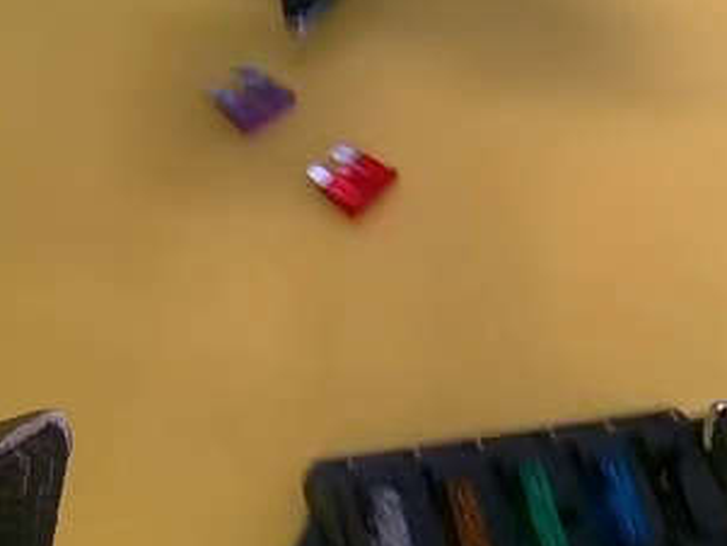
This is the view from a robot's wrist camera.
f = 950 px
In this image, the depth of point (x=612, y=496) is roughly 19.3 cm.
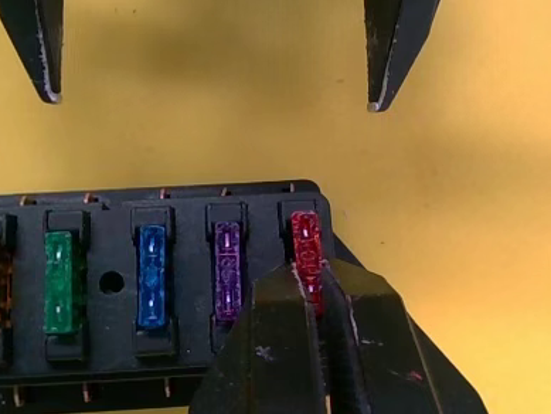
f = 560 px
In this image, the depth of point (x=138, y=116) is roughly 15.2 cm.
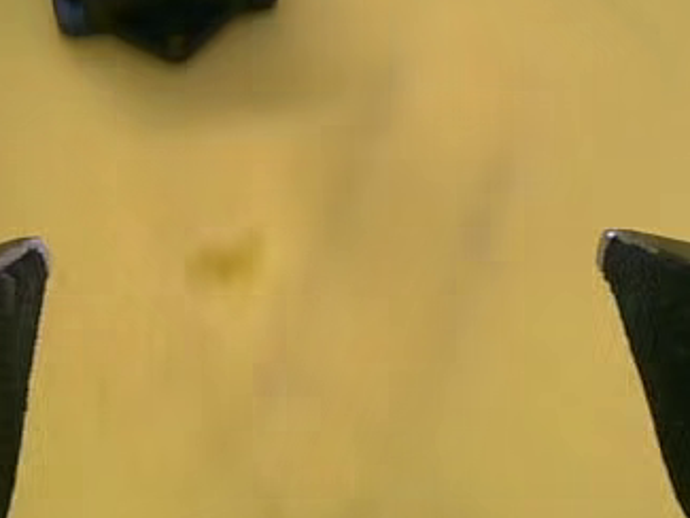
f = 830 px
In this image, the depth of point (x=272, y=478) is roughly 17.0 cm.
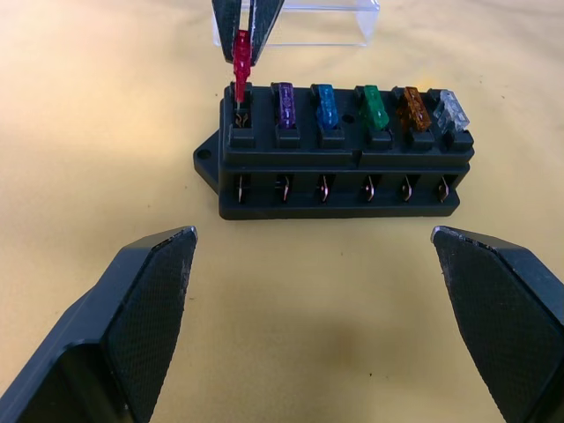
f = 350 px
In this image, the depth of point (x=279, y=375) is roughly 10.9 cm.
